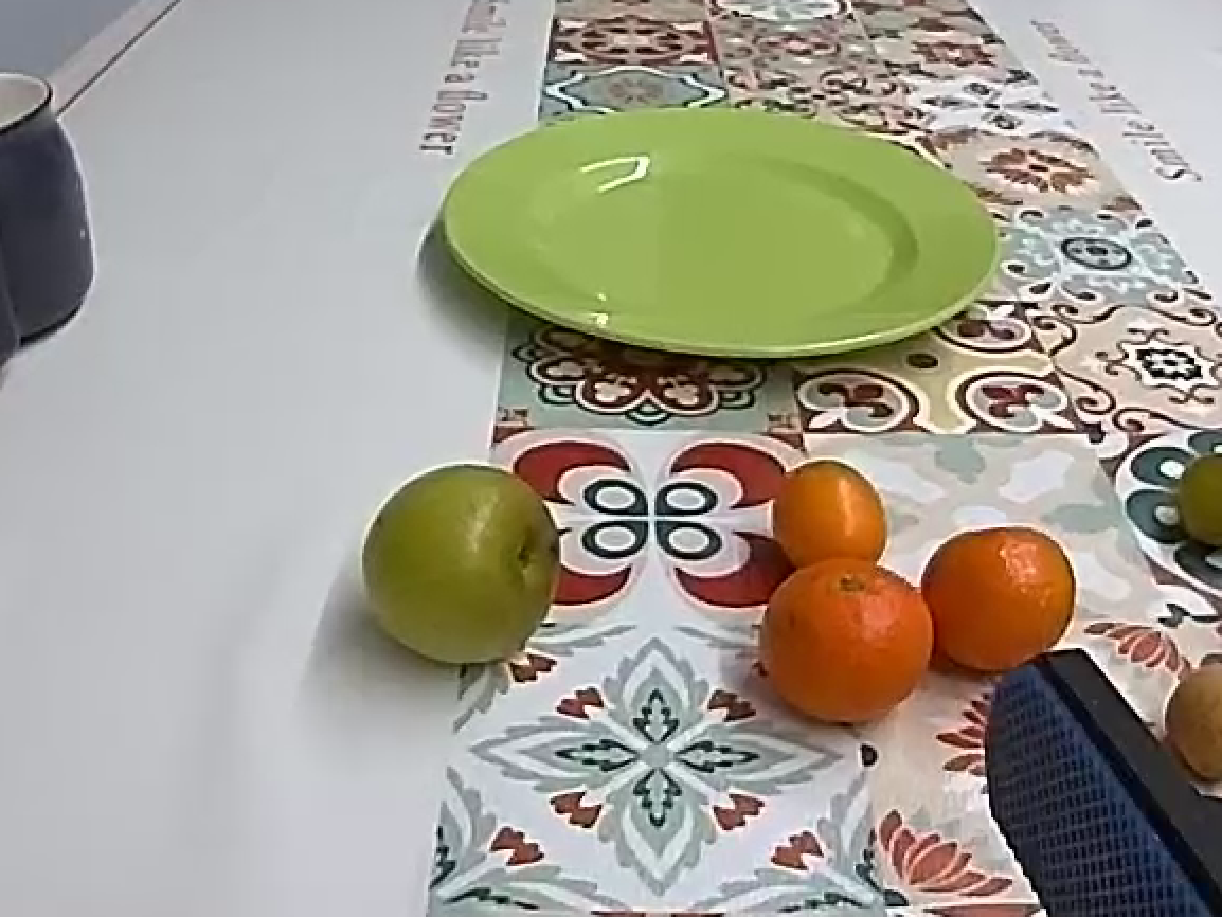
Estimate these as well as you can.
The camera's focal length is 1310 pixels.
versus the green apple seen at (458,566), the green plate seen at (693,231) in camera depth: farther
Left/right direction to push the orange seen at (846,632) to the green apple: left.
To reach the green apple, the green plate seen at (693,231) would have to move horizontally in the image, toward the left.
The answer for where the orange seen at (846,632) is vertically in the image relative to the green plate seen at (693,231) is down.
